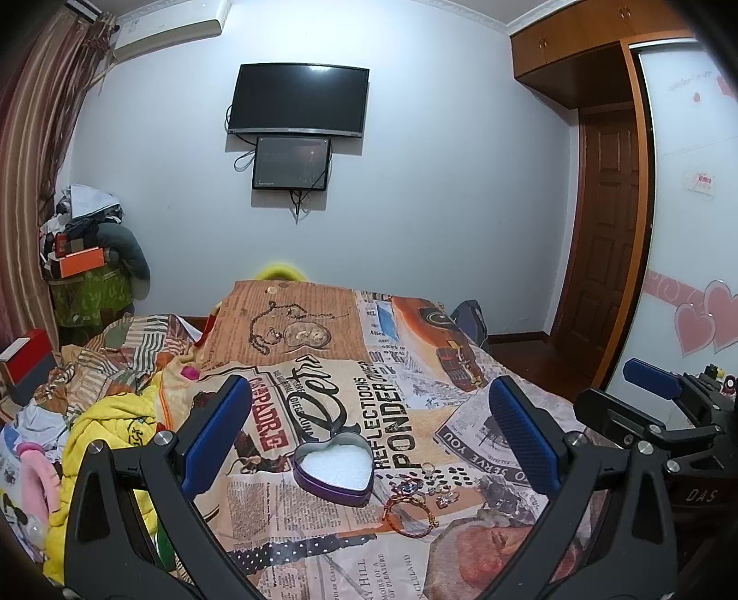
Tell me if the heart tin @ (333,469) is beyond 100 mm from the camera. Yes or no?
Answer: yes
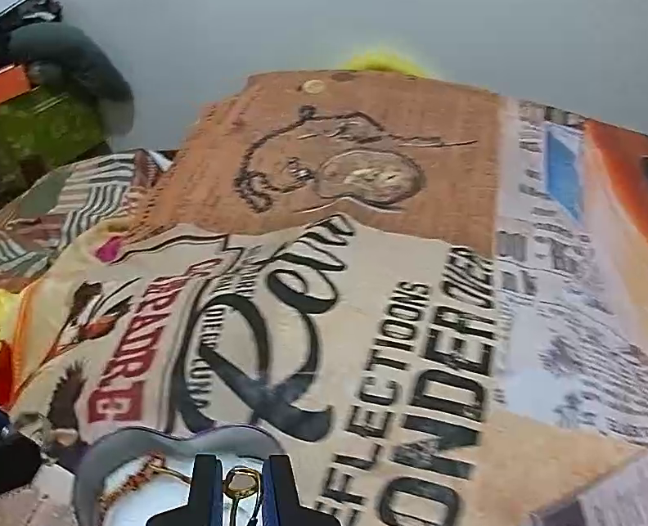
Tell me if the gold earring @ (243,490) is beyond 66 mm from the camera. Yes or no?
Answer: yes
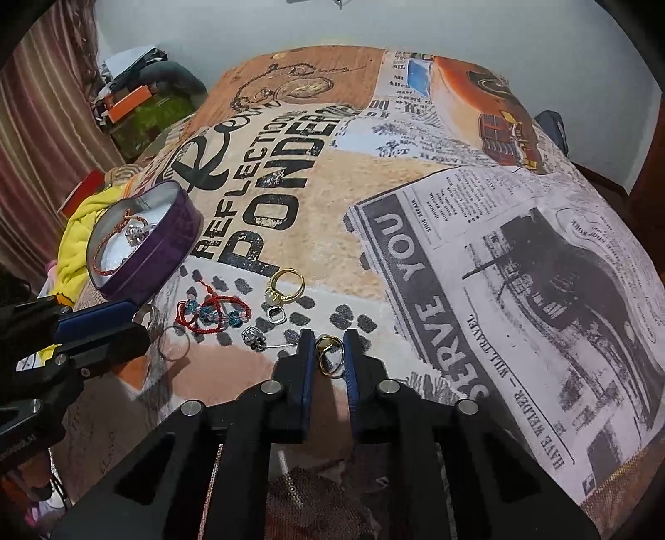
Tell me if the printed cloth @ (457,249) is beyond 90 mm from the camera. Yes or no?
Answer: yes
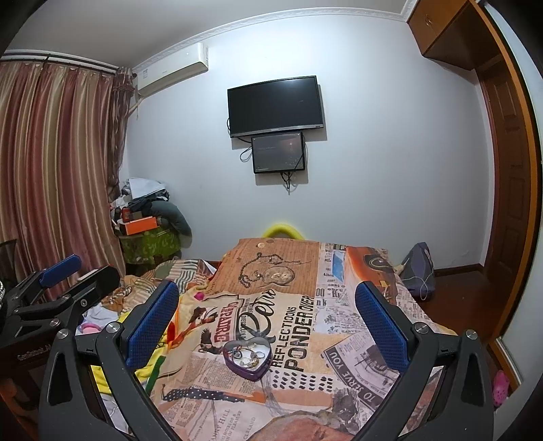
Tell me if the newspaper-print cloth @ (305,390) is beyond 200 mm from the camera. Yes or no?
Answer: yes
